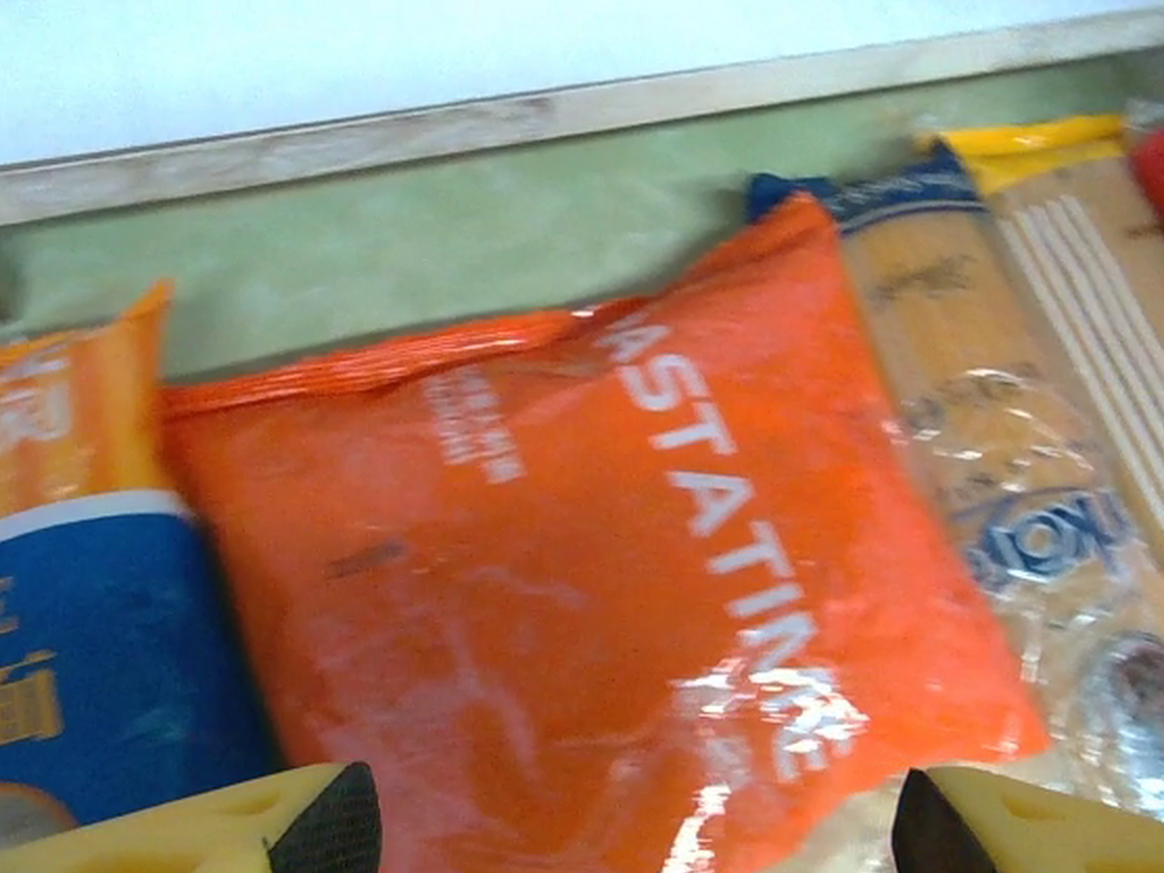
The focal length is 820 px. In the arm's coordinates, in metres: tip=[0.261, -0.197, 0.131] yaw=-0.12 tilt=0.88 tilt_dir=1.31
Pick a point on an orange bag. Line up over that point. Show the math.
Orange bag: at (604, 573)
Where the gripper would land: (582, 773)
Error right in the image ≈ 0.003 m
Error up in the image ≈ 0.040 m
Image right, in the arm's axes = (cos(yaw), sin(yaw)) = (cos(-0.12), sin(-0.12)) = (0.993, -0.120)
Image up, in the arm's axes = (-sin(yaw), cos(yaw)) = (0.120, 0.993)
Move = error right × image right + error up × image up = 0.003 × (0.993, -0.120) + 0.040 × (0.120, 0.993) = (0.008, 0.039) m
Goal = tip + move = (0.261, -0.197) + (0.008, 0.039) = (0.269, -0.158) m
Length of the move = √(0.008² + 0.039²) = 0.040 m
Lined up before moving (within 0.02 m)? 0.040 ≥ 0.02, so no
